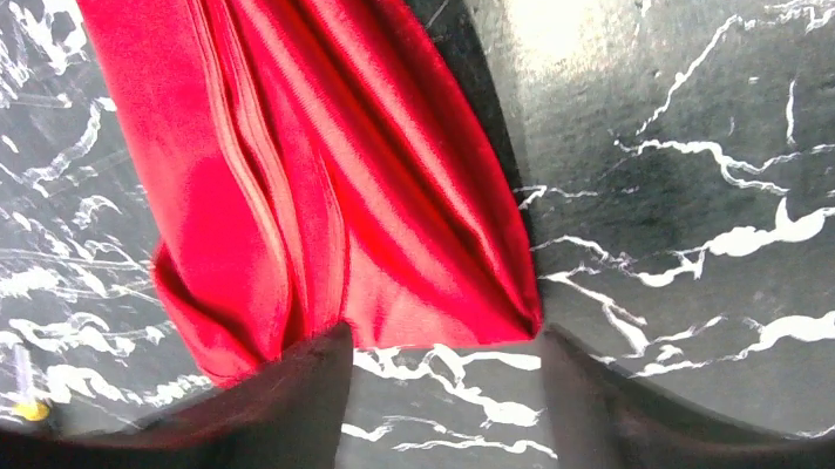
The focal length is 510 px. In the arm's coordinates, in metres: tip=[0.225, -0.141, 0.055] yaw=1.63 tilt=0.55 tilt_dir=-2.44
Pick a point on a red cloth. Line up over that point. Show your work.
Red cloth: at (332, 201)
Spot straight below the gripper: (462, 306)
Gap right in the image: about -0.057 m
Gap up in the image: about 0.023 m
Image right, in the arm's axes = (cos(yaw), sin(yaw)) = (cos(1.63), sin(1.63)) = (-0.059, 0.998)
Image up, in the arm's axes = (-sin(yaw), cos(yaw)) = (-0.998, -0.059)
Move = gap right * image right + gap up * image up = -0.057 * (-0.059, 0.998) + 0.023 * (-0.998, -0.059) = (-0.020, -0.058) m
Target = tip + move = (0.225, -0.141) + (-0.020, -0.058) = (0.205, -0.199) m
Distance to move = sqrt((-0.020)^2 + (-0.058)^2) = 0.061 m
Lined up to begin with (within 0.02 m)? 0.061 >= 0.02, so no
